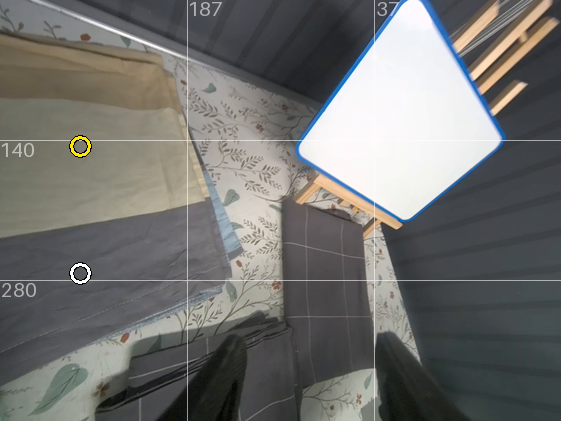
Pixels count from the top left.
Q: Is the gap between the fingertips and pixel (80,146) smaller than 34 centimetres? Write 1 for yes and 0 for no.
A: 1
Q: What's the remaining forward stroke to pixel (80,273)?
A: 9.2 centimetres
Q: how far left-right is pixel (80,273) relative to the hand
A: Left by 19.1 centimetres
